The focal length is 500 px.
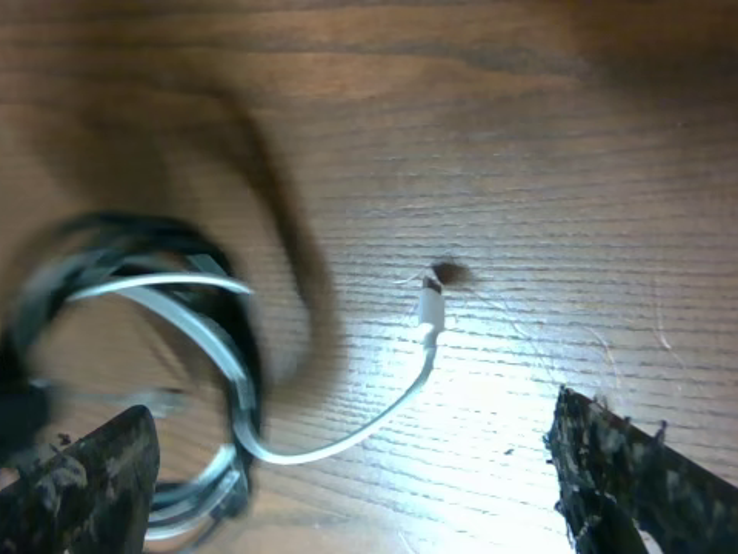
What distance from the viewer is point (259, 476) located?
24.3 cm

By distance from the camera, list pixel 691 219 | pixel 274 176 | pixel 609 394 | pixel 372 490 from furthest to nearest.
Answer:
pixel 372 490
pixel 274 176
pixel 609 394
pixel 691 219

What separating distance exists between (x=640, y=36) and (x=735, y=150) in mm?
41

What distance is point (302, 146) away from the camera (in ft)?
0.616

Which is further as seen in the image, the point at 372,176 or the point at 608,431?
the point at 372,176

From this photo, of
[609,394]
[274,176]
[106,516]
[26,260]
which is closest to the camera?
[106,516]

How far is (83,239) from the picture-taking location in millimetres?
241

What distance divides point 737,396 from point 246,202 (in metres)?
0.183

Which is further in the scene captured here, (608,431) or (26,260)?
(26,260)

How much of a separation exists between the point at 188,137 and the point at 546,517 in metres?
0.208

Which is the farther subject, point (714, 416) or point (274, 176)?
point (274, 176)

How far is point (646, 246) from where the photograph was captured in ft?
0.516

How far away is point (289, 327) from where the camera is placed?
0.212 m

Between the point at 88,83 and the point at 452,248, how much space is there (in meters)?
0.177

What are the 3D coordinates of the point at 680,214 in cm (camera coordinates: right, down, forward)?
(9.2, -1.8, 15.2)

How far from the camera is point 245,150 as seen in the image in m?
0.197

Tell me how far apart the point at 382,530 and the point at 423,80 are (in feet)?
0.618

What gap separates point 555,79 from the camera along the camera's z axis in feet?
0.503

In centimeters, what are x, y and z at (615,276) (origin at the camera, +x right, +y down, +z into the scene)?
(7.8, 0.0, 16.2)

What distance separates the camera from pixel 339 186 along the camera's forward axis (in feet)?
0.615

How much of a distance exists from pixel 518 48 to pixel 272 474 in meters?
0.208

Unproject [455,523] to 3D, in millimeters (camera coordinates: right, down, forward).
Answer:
(36, 103, 209)

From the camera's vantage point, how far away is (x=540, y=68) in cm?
15.4
